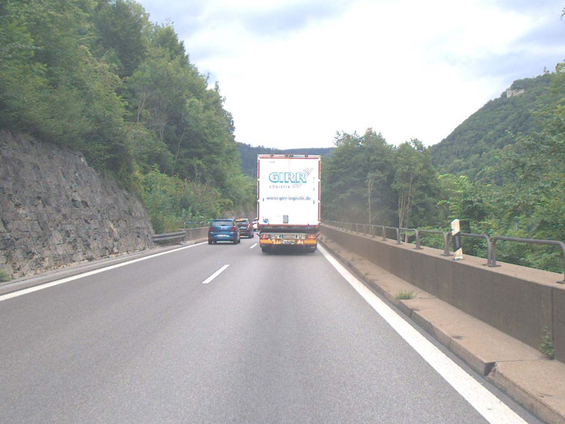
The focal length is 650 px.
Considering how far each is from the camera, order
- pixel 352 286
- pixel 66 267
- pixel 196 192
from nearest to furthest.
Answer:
pixel 352 286 < pixel 66 267 < pixel 196 192

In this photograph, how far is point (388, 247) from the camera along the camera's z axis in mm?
17274

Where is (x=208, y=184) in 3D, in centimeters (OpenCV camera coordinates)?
(-851, -307, 7512)

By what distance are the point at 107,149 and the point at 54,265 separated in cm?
1034

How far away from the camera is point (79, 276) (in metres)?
16.4

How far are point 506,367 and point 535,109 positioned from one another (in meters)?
35.8

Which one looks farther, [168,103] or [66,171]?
[168,103]

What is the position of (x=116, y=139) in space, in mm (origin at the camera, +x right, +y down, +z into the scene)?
(-7244, -3025, 28256)

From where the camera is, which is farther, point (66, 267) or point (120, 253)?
point (120, 253)

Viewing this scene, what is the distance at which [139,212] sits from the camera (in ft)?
103

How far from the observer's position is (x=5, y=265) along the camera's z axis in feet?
50.7

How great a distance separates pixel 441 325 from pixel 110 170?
22765mm

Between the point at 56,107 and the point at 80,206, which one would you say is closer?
the point at 56,107

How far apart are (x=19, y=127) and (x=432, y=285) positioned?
43.5 feet

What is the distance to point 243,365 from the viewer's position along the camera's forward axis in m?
6.82

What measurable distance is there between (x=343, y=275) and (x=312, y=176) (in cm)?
850

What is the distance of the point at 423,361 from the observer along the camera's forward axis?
7.07 metres

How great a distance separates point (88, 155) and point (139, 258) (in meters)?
5.57

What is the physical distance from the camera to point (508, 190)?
23.9 meters

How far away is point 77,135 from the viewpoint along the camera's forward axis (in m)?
24.1

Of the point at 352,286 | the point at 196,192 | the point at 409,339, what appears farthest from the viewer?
the point at 196,192

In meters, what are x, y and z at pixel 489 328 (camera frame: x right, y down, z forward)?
(2.65, 1.42, 8.28)

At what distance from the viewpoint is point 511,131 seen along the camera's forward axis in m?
26.9
